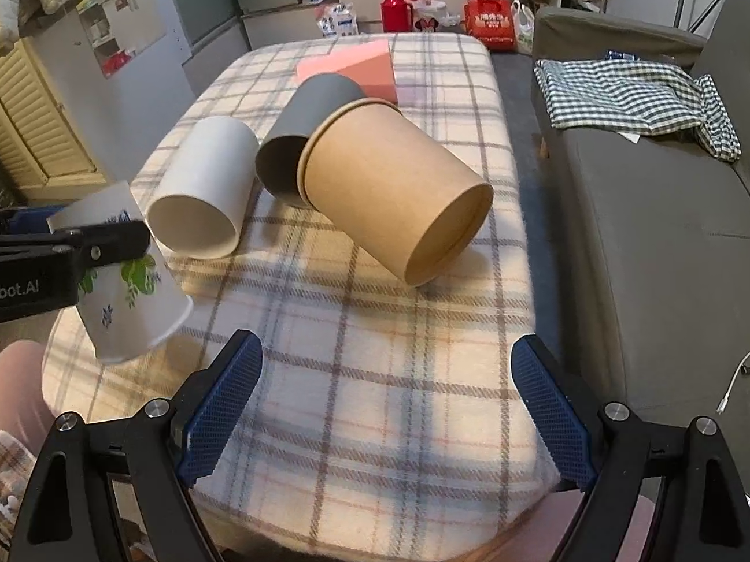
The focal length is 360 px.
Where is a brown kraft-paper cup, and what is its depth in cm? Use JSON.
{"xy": [370, 170], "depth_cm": 18.2}
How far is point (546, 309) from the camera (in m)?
0.73
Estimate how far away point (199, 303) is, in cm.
22.6
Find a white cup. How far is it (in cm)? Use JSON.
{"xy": [196, 212], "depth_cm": 24.8}
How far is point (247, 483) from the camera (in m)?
0.15
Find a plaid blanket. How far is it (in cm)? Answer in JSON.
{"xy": [386, 441], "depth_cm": 16.4}
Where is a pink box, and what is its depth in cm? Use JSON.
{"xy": [364, 63], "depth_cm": 31.0}
